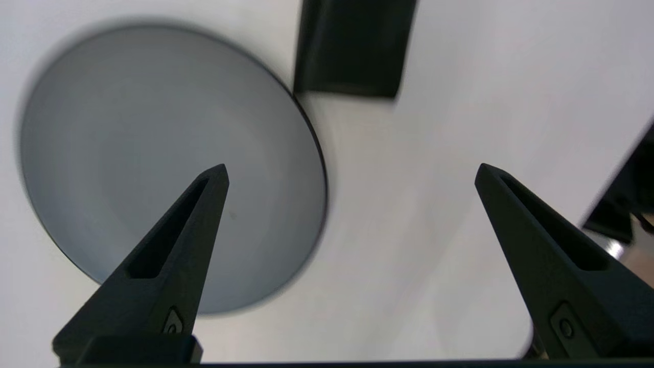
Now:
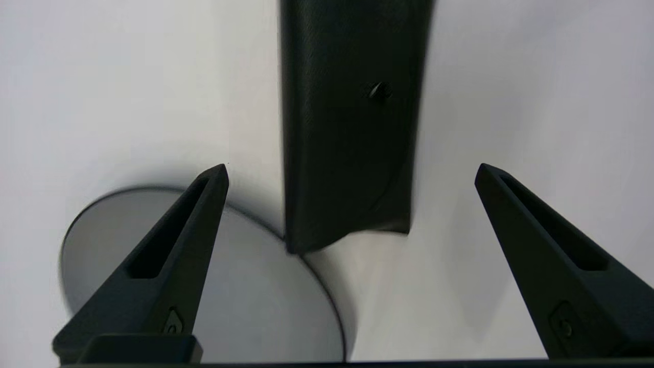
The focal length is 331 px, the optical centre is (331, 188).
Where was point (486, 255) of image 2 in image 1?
[452, 126]
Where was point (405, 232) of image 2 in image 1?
[389, 98]
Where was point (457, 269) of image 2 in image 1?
[427, 139]
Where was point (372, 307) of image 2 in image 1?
[349, 177]
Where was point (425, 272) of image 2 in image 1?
[401, 141]
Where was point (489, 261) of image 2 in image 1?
[453, 132]
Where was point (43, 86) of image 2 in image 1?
out of view
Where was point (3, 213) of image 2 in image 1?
out of view
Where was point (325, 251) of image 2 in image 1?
[313, 117]
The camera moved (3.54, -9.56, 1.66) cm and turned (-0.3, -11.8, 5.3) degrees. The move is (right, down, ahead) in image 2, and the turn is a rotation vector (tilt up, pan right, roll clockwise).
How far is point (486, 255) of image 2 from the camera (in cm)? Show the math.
Same point in image 1: (452, 126)
Lens distortion: small
Without the rotation = (452, 126) rotated by (0.3, 11.8, -5.3) degrees = (530, 102)
Shift in y = 102 - 255 = -153 px
Pixels from centre = 102 - 188 = -86 px
Depth = (focal length * move down - pixels from centre * move ahead) / shift = (331 * (-9.56) - (-86) * 1.66) / (-153) = (-3164.36 - (-142.76)) / (-153) = -3021.6 / (-153) = 19.7 cm
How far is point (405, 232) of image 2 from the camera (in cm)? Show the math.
Same point in image 1: (389, 98)
Lens distortion: small
Without the rotation = (389, 98) rotated by (0.3, 11.8, -5.3) degrees = (454, 82)
Shift in y = 82 - 232 = -150 px
Pixels from centre = 82 - 188 = -106 px
Depth = (focal length * move down - pixels from centre * move ahead) / shift = (331 * (-9.56) - (-106) * 1.66) / (-150) = (-3164.36 - (-175.96)) / (-150) = -2988.4 / (-150) = 19.9 cm
